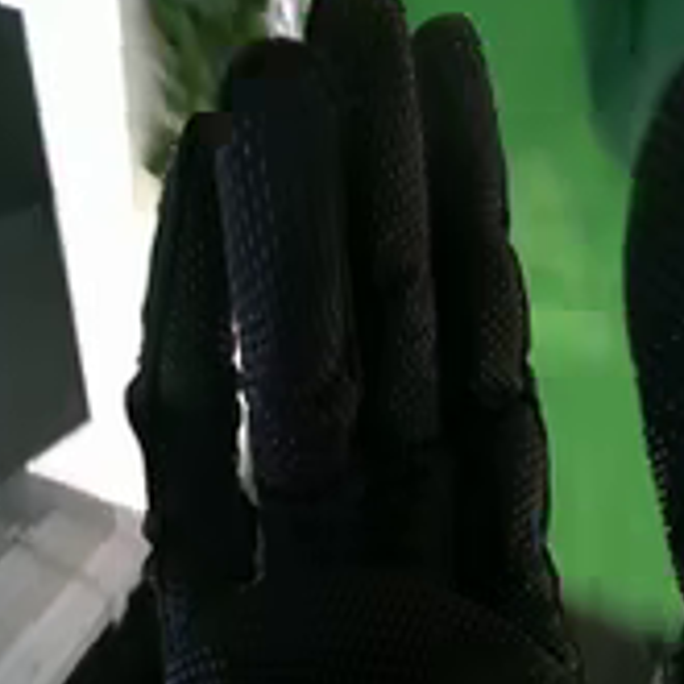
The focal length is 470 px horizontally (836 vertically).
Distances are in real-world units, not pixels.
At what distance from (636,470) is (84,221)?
2837mm

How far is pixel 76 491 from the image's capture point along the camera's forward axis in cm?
314.7

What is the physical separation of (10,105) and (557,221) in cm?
121.3

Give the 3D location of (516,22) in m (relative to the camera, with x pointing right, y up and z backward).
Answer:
(0.461, 0.474, -1.226)

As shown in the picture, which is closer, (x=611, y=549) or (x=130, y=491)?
(x=611, y=549)

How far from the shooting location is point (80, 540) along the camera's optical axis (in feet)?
9.827

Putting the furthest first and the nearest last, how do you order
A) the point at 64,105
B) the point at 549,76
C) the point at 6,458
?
the point at 64,105 > the point at 549,76 > the point at 6,458

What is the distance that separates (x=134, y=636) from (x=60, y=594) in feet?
1.451

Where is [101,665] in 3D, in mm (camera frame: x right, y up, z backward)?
(-1336, -1015, -2634)

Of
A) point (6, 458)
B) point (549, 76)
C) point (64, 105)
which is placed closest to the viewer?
point (6, 458)

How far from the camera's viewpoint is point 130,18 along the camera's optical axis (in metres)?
2.612

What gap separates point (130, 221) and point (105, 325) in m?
0.421

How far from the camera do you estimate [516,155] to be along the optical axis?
129.6cm

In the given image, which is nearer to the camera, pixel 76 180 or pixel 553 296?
pixel 553 296

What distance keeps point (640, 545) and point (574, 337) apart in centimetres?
43.4

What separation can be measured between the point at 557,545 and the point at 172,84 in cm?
237.9

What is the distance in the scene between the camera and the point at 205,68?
8.763 feet

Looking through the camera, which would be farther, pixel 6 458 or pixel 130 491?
pixel 130 491

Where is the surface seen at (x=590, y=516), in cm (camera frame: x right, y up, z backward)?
(78.6, -30.9, -142.0)

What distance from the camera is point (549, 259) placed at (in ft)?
4.292

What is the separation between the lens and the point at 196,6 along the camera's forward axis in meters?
2.594

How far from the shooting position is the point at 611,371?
1.290 metres

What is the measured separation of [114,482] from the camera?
3.070 meters
